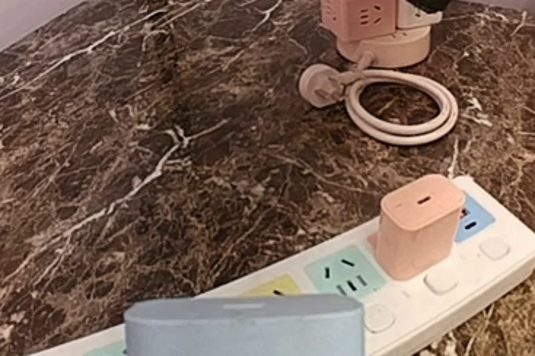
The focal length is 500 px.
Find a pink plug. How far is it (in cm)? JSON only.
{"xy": [422, 213], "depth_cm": 23.0}
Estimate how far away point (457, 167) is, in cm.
35.7
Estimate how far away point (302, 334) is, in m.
0.07
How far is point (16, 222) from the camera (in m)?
0.36
